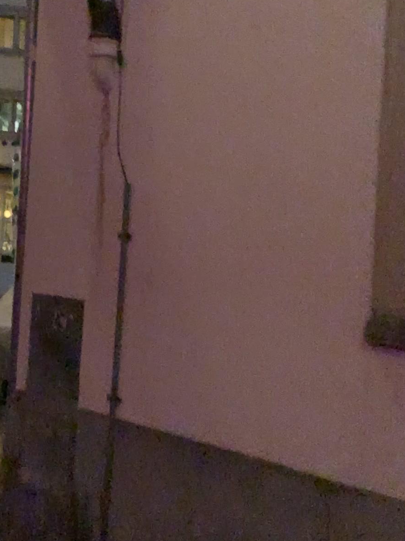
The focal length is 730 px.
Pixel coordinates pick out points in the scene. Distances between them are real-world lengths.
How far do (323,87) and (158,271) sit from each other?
861 mm

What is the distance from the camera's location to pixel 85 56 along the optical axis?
2746mm

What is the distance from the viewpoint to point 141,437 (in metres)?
2.63

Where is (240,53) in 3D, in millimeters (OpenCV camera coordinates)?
(129, -716, 2377)

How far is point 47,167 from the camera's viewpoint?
9.53 ft

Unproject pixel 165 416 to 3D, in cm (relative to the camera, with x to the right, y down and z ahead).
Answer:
(-13, 50, 258)

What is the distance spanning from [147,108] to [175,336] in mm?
819

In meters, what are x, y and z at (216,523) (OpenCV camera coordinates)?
(0.04, 0.81, 2.44)

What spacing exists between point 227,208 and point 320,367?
1.94 ft

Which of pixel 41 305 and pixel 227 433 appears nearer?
pixel 227 433

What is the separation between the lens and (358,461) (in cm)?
216

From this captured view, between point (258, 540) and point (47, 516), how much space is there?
37.9 inches

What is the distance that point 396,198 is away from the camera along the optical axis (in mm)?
2075

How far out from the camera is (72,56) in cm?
280

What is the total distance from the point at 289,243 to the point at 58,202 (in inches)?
41.2

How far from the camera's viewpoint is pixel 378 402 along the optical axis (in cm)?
213

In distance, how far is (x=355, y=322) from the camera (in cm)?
218

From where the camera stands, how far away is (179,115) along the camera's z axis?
8.30ft

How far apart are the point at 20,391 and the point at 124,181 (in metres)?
0.99
